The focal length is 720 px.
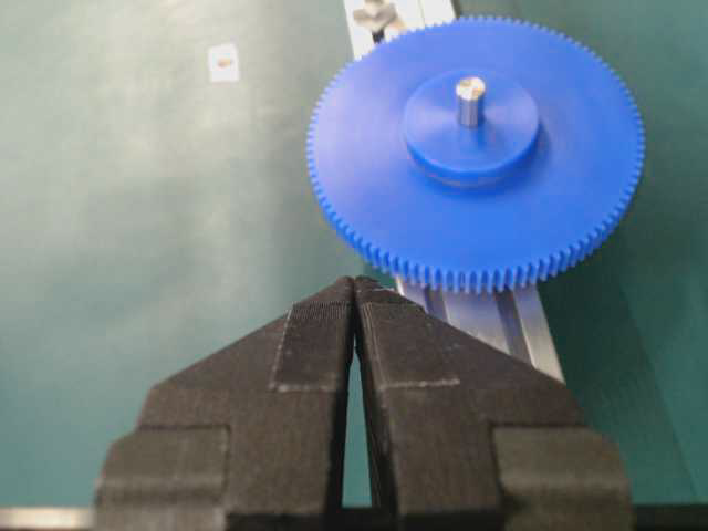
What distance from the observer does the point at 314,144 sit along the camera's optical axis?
32.1 centimetres

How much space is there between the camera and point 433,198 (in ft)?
0.985

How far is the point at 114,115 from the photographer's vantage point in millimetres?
422

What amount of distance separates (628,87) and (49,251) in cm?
31.9

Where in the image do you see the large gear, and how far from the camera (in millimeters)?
(476, 155), 294 millimeters

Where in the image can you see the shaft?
(470, 100)

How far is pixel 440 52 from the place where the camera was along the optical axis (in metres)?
0.337

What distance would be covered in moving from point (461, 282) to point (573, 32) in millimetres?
198

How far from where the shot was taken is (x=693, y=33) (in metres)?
0.392

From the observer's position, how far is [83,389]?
33.8 cm

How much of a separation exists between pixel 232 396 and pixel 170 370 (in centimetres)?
25.7

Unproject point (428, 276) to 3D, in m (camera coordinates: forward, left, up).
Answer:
(0.289, -0.032, 0.000)

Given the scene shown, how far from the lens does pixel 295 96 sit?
1.344ft

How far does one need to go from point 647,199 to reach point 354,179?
0.479ft

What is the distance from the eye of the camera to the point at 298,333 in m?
0.117

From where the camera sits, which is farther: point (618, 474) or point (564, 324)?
point (564, 324)

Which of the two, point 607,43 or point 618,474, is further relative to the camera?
point 607,43

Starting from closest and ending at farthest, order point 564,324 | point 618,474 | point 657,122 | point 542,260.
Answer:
1. point 618,474
2. point 542,260
3. point 564,324
4. point 657,122

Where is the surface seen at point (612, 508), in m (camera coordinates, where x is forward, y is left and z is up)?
(0.076, -0.028, -0.025)
